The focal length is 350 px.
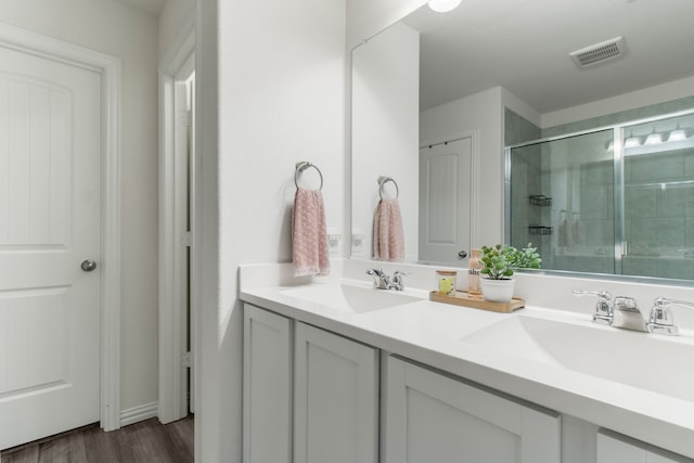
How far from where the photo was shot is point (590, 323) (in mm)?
858

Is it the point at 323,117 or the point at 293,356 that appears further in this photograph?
the point at 323,117

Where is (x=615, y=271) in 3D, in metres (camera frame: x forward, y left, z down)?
(0.93, -0.71, 0.11)

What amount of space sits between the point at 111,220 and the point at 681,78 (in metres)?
2.31

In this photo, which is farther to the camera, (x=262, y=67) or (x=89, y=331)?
(x=89, y=331)

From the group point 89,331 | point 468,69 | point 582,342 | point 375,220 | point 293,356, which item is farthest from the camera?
point 89,331

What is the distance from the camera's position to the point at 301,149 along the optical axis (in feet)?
4.88

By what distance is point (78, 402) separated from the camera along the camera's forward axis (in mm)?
1847

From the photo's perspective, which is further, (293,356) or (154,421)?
(154,421)

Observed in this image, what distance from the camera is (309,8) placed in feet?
5.00

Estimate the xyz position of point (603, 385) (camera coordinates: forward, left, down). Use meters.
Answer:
(0.51, -0.37, 0.22)

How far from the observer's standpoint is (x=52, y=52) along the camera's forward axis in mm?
1741

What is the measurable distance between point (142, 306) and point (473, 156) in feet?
6.19

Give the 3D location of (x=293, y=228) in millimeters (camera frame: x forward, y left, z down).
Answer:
(1392, 212, -13)

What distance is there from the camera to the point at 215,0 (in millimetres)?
1261

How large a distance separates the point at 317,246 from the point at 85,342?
1432 mm

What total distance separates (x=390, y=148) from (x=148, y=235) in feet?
4.79

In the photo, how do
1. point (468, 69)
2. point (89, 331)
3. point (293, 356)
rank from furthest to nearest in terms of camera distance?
point (89, 331)
point (468, 69)
point (293, 356)

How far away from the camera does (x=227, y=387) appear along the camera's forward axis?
126 centimetres

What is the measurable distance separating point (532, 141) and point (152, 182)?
1940mm

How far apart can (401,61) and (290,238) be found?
88 cm

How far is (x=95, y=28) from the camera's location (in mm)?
1856

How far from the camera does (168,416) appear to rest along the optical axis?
6.42ft
